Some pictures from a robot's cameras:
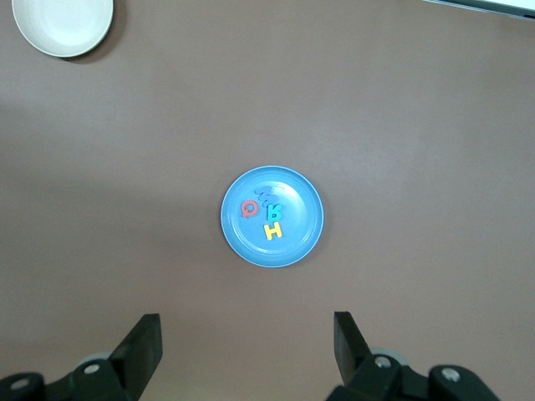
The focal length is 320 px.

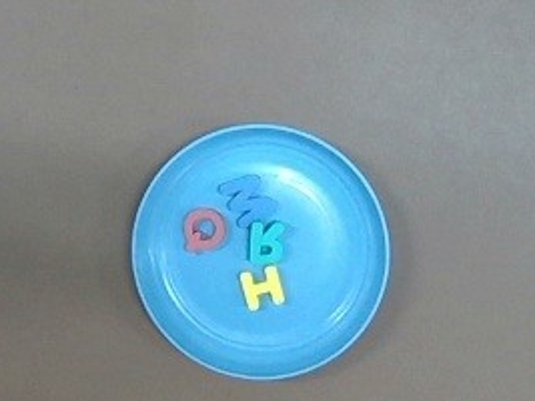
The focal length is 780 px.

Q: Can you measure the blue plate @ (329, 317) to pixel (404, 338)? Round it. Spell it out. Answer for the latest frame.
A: Six centimetres
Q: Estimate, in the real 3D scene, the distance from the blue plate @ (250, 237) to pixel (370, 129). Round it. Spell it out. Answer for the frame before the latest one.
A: Thirty-one centimetres
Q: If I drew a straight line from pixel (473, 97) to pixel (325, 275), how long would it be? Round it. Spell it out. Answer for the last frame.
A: Eighteen centimetres
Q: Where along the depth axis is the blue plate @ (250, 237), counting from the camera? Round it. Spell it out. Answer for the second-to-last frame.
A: Sixty-four centimetres
